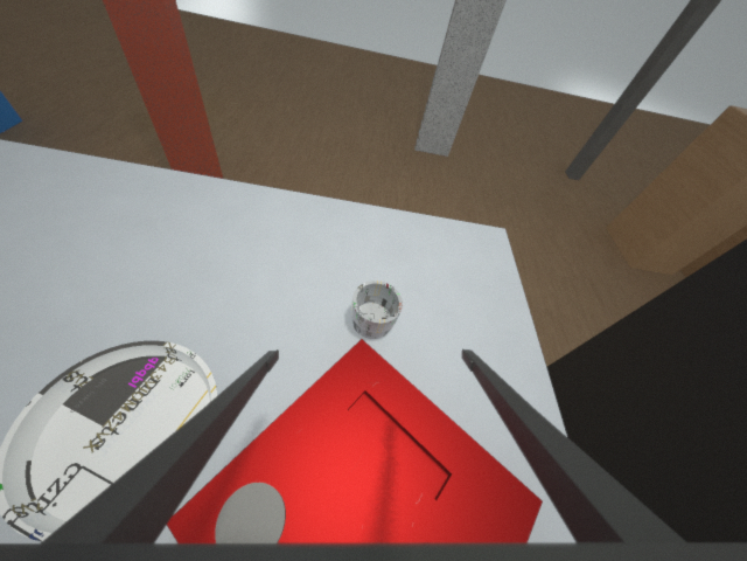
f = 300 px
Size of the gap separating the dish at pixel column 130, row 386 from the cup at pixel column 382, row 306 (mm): 121
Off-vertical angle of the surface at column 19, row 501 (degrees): 14
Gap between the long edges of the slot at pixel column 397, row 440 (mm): 22
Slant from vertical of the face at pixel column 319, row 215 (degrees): 90
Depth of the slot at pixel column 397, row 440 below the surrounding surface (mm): 8
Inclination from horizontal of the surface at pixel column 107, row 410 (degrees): 0
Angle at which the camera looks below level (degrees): 51
